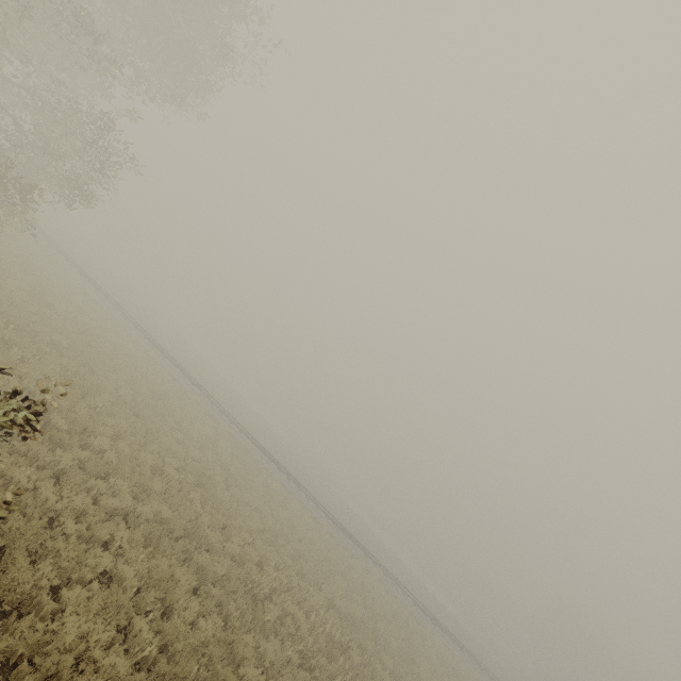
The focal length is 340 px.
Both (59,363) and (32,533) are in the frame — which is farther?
(59,363)

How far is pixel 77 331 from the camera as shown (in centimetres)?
1659

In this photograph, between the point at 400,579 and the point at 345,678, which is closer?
the point at 345,678

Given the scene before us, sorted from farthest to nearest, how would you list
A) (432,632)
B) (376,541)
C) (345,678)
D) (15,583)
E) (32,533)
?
(376,541)
(432,632)
(345,678)
(32,533)
(15,583)

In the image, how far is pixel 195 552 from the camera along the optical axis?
32.0ft

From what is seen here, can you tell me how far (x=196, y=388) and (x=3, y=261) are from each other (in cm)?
1424

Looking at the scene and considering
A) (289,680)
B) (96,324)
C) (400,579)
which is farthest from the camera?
(400,579)

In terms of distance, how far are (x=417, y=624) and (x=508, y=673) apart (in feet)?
88.1

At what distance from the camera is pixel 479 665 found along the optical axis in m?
27.4

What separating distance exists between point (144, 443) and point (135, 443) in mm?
410

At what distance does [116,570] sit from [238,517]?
7155 millimetres

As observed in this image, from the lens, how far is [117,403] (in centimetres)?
1395

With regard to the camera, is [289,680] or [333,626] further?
[333,626]

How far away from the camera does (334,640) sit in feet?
39.5

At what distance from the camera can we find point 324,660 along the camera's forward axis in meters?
10.2

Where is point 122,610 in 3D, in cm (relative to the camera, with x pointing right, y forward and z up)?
(-392, 613, -486)

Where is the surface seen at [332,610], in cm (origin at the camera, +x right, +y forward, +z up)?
(-34, 1445, -1144)

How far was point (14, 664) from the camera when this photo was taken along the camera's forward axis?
186 inches

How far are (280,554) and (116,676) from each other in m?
9.99
